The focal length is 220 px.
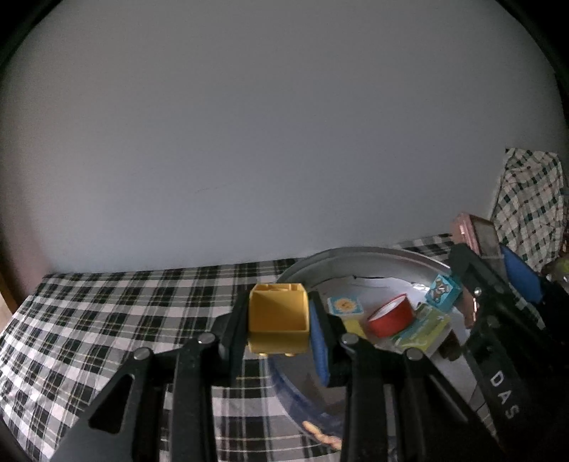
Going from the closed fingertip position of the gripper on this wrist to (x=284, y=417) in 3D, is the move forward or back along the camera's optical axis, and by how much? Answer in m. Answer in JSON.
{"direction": "forward", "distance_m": 0.021}

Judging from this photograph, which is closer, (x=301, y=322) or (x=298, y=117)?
(x=301, y=322)

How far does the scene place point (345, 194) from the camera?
14.47 inches

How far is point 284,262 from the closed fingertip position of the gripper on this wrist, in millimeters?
268

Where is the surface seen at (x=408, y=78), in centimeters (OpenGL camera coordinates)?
(24.6, 30.9, -26.8)

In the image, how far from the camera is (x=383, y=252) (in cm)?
29.5

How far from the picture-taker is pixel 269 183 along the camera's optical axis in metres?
0.342

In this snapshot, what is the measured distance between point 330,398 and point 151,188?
0.381 m

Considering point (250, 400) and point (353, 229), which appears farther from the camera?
point (353, 229)

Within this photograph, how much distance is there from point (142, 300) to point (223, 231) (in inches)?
7.26

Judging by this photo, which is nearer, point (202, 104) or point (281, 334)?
point (281, 334)

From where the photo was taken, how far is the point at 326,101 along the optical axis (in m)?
0.288

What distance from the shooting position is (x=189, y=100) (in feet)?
0.860

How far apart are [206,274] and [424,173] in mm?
478

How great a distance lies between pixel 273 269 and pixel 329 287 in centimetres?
11.3

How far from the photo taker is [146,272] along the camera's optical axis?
0.373 metres

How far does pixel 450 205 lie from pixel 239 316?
1.850ft

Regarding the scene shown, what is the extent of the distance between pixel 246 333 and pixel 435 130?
49.6 centimetres

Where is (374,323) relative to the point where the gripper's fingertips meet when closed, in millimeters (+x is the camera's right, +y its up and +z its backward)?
(103, -51, -74)

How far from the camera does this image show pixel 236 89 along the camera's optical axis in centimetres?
26.5

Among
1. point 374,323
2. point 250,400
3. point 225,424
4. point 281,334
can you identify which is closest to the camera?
point 281,334

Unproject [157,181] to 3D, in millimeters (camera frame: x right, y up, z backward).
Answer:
(-200, 101, -314)

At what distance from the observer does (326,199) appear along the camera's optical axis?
0.367 meters

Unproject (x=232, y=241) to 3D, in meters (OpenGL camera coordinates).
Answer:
(-0.081, 0.001, -0.379)

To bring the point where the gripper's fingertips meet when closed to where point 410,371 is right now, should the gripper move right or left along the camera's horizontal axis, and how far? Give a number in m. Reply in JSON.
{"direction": "right", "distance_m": 0.046}

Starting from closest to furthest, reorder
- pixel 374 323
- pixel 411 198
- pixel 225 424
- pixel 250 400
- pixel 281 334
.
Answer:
pixel 281 334 → pixel 225 424 → pixel 250 400 → pixel 374 323 → pixel 411 198

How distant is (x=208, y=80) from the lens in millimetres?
252
